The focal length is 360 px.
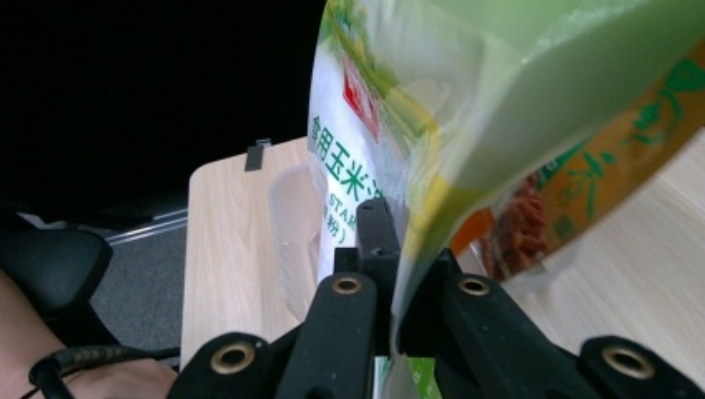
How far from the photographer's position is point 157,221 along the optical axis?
4.154 ft

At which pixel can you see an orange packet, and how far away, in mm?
[534, 225], 255 mm

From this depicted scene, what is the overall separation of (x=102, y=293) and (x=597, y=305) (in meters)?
1.295

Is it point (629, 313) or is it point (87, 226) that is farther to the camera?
point (87, 226)

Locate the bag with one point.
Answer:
(466, 125)

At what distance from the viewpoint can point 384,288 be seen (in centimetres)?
7.9

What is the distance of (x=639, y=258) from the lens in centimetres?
32.7

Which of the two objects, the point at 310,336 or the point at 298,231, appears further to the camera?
the point at 298,231

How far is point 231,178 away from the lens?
45.7 cm

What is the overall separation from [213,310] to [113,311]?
0.954 meters

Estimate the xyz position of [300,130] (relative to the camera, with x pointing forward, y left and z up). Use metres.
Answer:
(1.017, 0.146, 0.194)

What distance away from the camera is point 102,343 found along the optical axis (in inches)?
17.90

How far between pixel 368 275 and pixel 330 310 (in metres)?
0.017

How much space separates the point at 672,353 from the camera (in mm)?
277

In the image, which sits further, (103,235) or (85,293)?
(103,235)

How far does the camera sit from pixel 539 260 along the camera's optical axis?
242mm

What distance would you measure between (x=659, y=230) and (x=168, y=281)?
3.855 feet

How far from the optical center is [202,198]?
1.448 ft

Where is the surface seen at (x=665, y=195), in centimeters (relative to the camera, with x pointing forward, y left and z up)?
(36.5, -32.0, 0.4)
